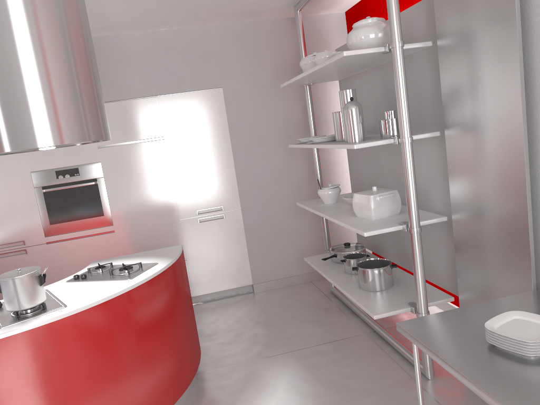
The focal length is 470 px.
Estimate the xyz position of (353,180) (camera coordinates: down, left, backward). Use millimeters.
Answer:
(-206, -762, -4291)

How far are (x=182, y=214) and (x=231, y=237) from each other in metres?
0.53

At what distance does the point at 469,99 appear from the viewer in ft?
7.79

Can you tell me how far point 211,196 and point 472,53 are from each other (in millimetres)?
2776

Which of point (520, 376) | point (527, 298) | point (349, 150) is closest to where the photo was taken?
point (520, 376)

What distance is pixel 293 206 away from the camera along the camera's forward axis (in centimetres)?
468

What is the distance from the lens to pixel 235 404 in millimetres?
2801

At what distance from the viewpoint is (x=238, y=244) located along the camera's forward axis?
181 inches

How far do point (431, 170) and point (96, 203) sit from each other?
2.93 m

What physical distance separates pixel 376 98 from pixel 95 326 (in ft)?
8.22

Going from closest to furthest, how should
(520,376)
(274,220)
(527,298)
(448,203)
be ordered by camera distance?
(520,376) → (527,298) → (448,203) → (274,220)

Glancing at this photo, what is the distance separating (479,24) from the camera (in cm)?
221

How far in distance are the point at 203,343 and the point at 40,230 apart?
6.01 feet

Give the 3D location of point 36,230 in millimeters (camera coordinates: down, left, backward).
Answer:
(253, 2097, -4193)

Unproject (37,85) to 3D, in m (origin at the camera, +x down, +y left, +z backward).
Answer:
(-0.53, 1.05, -2.11)

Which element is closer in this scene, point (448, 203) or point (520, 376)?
point (520, 376)

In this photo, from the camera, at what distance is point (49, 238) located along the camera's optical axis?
4.22 metres

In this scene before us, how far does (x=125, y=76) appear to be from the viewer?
13.8 ft

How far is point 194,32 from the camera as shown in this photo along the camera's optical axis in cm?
428

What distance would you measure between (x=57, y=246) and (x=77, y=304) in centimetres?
221

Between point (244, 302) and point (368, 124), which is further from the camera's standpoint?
point (244, 302)

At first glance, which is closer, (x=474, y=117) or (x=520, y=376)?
(x=520, y=376)

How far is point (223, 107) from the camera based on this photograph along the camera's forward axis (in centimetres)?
441
